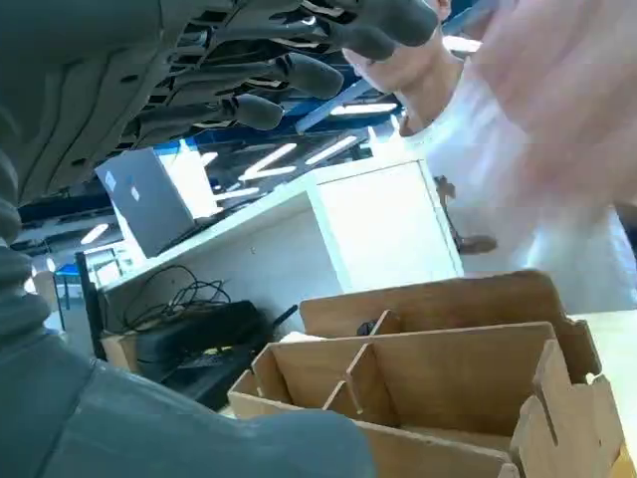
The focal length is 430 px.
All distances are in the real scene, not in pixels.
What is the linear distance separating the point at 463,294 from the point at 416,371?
4.5cm

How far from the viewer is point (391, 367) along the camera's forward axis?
0.721 feet

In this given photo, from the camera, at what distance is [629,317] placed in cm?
42.1

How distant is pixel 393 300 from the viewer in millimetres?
246

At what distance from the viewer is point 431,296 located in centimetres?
22.7

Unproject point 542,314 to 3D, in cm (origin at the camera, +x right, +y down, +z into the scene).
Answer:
(10.0, 3.3, 18.5)

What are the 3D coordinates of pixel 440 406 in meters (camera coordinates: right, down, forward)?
(0.059, 0.082, 0.204)

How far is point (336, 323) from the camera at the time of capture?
0.938 ft

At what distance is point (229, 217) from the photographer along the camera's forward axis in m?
0.574

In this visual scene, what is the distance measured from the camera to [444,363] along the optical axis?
19.7 cm

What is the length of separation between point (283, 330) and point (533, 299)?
0.681 m

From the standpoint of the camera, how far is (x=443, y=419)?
20.5 centimetres

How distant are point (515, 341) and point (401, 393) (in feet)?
0.235

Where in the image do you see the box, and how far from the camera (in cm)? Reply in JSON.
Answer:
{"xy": [464, 369], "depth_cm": 19.1}
